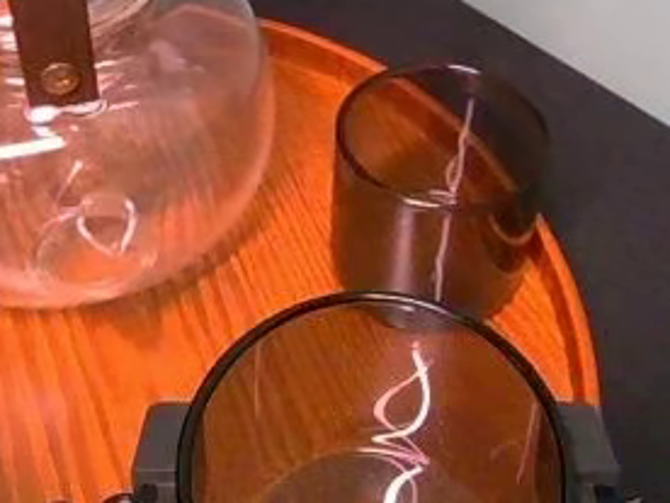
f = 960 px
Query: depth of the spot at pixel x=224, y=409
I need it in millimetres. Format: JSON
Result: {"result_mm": 183}
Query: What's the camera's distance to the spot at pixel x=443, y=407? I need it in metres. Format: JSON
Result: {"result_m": 0.199}
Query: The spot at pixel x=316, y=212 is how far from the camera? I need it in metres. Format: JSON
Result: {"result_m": 0.346}
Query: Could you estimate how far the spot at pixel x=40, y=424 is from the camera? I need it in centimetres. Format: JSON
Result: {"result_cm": 28.5}
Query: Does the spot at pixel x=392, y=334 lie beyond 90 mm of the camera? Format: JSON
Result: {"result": true}
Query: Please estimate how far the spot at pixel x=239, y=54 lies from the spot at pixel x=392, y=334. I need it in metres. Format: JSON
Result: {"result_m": 0.143}
